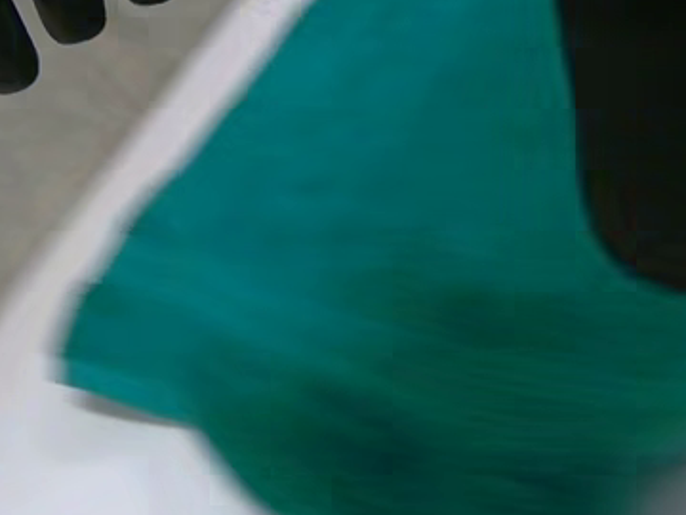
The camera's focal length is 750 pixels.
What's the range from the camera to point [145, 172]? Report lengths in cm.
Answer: about 59.3 cm
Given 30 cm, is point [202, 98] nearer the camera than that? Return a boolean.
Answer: false
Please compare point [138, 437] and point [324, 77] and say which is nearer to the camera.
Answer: point [138, 437]
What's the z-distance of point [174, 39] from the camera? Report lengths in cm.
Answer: about 71.5 cm
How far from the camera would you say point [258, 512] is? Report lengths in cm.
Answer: about 26.2 cm
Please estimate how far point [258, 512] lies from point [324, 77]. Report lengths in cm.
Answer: about 28.0 cm
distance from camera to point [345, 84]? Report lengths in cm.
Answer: about 43.3 cm
